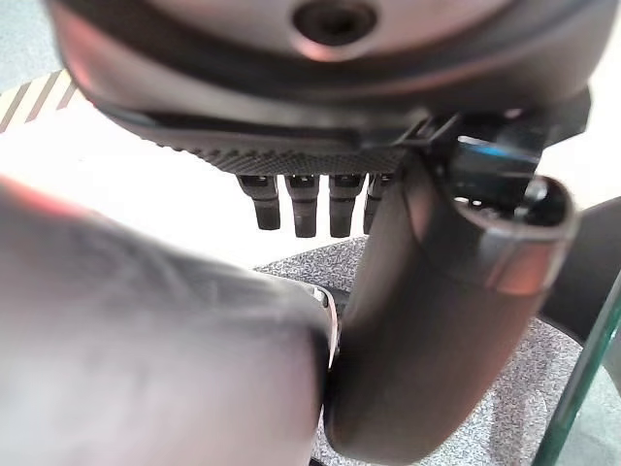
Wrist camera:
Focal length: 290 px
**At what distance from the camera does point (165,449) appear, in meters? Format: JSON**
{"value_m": 0.054}

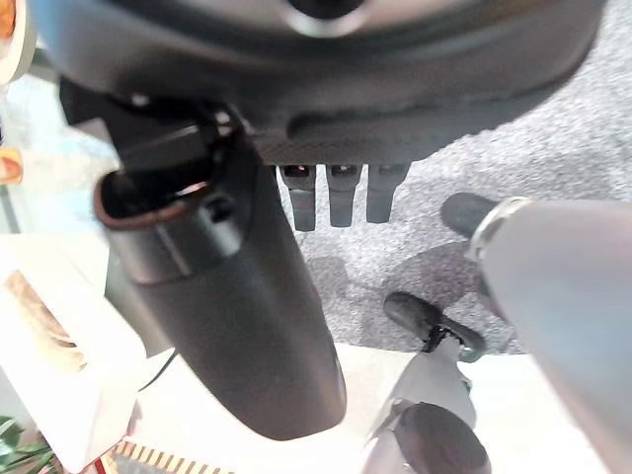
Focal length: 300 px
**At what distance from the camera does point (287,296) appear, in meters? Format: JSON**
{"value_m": 0.076}

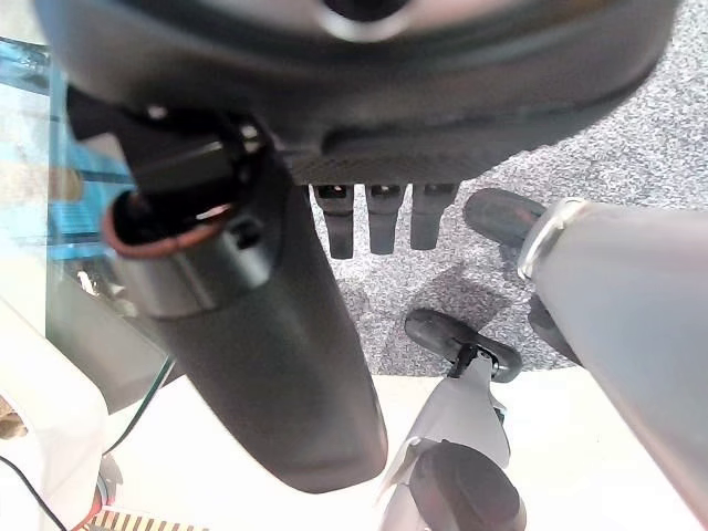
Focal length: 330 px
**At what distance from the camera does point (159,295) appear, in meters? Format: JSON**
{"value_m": 0.060}

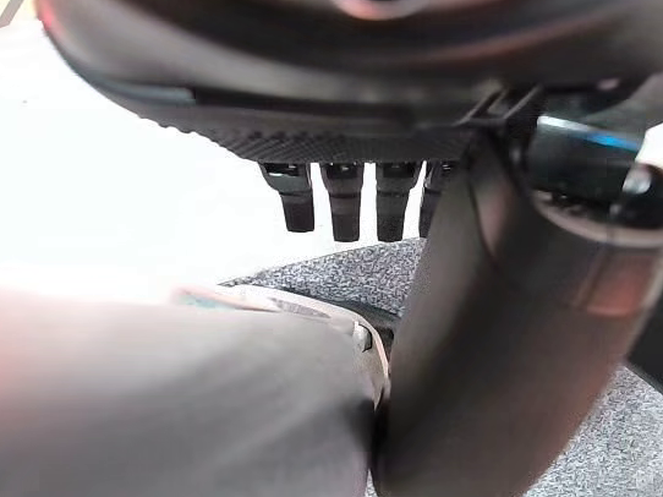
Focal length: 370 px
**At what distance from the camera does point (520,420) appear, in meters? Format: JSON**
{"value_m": 0.069}

